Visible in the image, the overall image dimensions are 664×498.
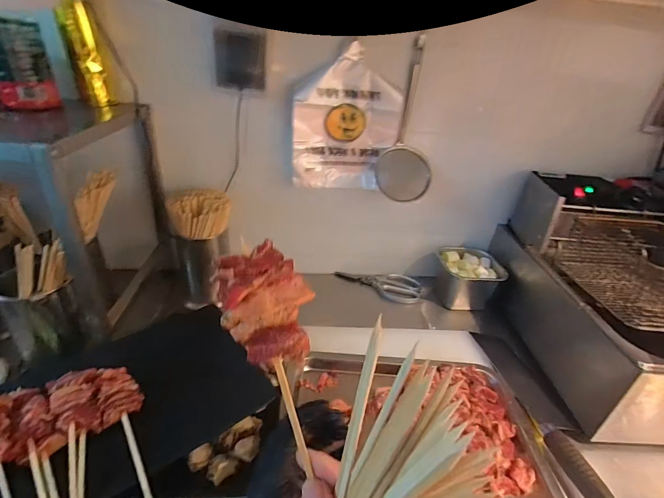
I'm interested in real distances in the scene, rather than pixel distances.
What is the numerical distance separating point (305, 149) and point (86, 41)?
1.221ft

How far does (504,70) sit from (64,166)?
1.144 meters

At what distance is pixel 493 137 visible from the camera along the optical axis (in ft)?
3.362

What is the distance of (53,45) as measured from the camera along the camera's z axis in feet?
1.697

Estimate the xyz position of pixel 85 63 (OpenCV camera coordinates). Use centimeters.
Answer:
(-38.6, -29.1, 54.6)

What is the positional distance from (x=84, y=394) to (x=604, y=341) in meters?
0.688

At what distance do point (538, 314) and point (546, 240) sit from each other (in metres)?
0.139

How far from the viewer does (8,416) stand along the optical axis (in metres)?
0.375

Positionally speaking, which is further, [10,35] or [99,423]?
[10,35]

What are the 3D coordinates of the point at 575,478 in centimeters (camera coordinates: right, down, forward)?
(30.8, 29.1, 44.2)

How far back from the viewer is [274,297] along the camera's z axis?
236 millimetres

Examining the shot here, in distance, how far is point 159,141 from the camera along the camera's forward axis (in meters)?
0.660

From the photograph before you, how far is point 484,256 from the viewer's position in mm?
779

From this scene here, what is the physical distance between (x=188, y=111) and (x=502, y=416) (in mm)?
724

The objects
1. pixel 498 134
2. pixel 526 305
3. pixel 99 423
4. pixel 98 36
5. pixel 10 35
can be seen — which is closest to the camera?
pixel 99 423

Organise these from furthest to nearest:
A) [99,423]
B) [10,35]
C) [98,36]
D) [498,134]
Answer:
[498,134] → [98,36] → [10,35] → [99,423]

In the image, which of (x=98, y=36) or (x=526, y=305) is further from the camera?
(x=526, y=305)

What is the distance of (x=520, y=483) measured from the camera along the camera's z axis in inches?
16.83

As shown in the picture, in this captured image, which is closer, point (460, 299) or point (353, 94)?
point (353, 94)

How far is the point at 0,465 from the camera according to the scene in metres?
0.347

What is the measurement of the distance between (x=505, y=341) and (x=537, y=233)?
223 mm

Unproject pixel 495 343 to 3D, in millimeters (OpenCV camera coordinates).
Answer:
(335, 195, 719)

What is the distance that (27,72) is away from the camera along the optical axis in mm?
498
